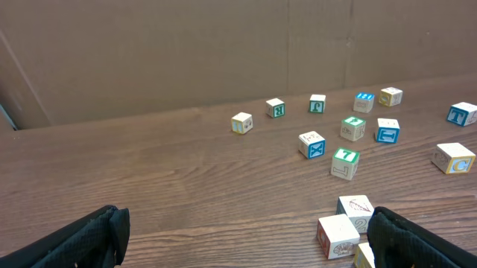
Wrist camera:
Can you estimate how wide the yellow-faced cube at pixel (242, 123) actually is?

3.9 cm

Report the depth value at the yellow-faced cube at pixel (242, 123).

It's about 46.3 cm away.

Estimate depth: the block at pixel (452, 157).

The depth is 31.5 cm.

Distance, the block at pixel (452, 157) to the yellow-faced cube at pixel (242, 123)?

About 31.6 cm, straight-line.

